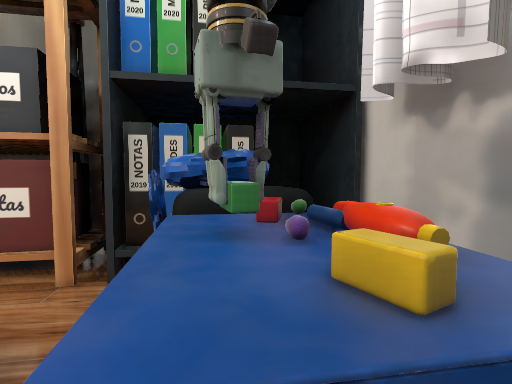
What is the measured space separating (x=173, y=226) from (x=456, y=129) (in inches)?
19.43

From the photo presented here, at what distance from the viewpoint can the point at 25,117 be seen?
0.692 meters

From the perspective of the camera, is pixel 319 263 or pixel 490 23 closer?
pixel 319 263

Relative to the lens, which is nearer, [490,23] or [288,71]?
[490,23]

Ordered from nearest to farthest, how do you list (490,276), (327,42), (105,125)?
(490,276)
(105,125)
(327,42)

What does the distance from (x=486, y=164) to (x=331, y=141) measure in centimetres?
51.1

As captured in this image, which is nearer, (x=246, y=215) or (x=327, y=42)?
(x=246, y=215)

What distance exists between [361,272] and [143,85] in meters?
0.732

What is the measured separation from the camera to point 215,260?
223 mm

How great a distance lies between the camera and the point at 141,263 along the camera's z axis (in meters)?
0.215

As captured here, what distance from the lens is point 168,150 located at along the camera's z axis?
742mm

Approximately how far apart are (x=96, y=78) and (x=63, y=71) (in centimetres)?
49.9

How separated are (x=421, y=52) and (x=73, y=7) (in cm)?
98.9

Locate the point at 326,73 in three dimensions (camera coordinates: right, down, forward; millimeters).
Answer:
(232, -391, 972)

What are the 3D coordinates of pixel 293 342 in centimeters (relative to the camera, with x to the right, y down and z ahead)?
(1.5, 5.9, 11.5)

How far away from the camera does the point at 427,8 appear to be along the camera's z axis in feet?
1.344

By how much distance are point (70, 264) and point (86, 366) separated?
0.698 meters

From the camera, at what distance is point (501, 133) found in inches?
16.98

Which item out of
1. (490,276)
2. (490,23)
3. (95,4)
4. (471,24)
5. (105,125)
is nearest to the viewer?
(490,276)

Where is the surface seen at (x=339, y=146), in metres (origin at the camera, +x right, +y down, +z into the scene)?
(0.250, -0.136, 0.883)

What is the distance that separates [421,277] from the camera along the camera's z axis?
0.134 m

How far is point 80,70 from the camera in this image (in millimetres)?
1013

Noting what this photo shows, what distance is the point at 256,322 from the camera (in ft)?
0.429
